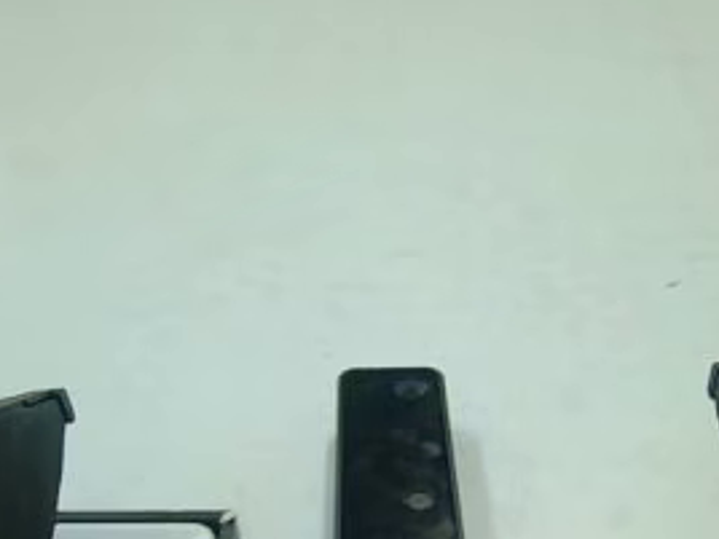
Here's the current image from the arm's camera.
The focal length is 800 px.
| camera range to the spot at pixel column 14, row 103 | 39.5 cm |
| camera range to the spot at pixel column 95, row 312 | 25.5 cm |
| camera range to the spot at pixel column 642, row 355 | 23.2 cm |
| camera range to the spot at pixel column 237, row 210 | 30.8 cm |
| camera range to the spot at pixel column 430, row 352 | 23.5 cm |
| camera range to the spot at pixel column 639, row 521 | 17.9 cm |
